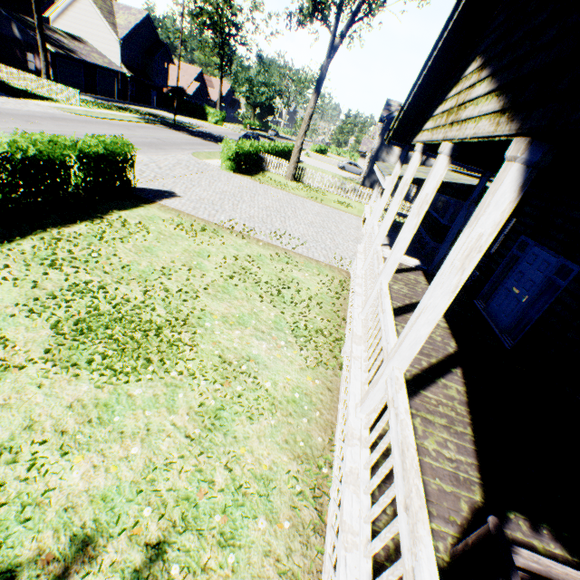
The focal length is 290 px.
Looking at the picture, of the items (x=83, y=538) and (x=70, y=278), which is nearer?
(x=83, y=538)

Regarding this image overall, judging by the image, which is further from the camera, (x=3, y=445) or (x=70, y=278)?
(x=70, y=278)

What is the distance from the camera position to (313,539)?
349 cm

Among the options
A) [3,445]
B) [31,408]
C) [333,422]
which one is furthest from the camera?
[333,422]

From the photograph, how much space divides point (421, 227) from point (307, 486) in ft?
55.7

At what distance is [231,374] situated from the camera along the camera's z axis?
17.3 ft

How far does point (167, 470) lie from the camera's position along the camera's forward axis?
3.68m

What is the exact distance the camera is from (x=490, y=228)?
2537 mm

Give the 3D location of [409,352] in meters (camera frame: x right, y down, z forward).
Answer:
(1.34, 0.71, 3.26)

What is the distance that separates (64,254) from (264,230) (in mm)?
7005

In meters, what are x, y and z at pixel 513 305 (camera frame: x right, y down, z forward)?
(5.74, 0.41, 7.45)

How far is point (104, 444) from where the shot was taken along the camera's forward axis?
373 centimetres

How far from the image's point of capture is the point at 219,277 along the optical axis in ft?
26.2

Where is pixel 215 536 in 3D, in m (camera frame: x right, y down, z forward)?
(-0.84, 2.77, 3.26)

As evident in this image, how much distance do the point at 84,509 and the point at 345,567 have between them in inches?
109

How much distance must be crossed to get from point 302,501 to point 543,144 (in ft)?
14.9

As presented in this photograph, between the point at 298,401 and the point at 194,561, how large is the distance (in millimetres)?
2584

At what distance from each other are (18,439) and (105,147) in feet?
31.1

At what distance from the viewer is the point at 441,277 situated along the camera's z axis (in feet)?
9.34

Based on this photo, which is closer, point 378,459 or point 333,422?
point 378,459

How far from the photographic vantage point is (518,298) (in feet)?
24.1

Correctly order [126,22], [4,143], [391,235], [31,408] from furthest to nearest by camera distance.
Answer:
[126,22] → [391,235] → [4,143] → [31,408]

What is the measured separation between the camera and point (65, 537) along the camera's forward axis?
9.58 ft
